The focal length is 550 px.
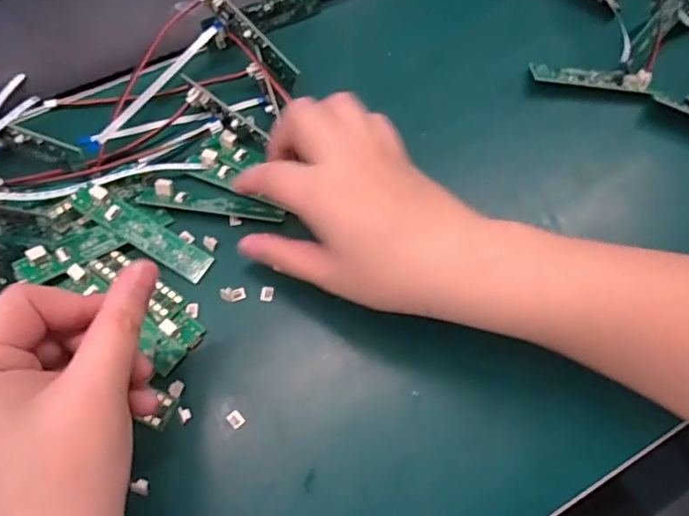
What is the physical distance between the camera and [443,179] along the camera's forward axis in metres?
0.340

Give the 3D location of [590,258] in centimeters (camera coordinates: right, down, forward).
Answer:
(11.3, 0.0, 25.5)

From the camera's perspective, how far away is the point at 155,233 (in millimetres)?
308

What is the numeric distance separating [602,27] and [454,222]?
9.54 inches

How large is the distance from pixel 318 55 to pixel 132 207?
0.542 feet

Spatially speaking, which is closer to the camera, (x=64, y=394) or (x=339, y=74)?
(x=64, y=394)

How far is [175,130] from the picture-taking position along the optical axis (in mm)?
343

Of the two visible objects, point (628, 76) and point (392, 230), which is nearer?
point (392, 230)

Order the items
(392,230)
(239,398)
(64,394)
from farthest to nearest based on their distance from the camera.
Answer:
(239,398) > (392,230) > (64,394)

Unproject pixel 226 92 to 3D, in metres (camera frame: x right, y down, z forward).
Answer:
(-0.074, -0.104, 0.355)

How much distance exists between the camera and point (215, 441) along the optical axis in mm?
270

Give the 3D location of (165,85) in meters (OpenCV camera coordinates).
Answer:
(-0.111, -0.106, 0.348)

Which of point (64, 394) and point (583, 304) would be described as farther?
point (583, 304)

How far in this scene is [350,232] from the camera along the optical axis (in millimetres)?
247

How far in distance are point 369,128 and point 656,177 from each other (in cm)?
19.6

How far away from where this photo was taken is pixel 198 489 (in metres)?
0.260

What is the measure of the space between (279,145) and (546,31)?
227mm

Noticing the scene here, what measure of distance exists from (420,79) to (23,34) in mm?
258

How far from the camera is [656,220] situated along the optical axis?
0.340 metres

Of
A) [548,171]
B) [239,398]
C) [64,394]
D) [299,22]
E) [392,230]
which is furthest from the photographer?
[299,22]

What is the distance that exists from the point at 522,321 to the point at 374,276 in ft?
0.234

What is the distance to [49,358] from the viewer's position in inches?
8.25

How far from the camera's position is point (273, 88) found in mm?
338
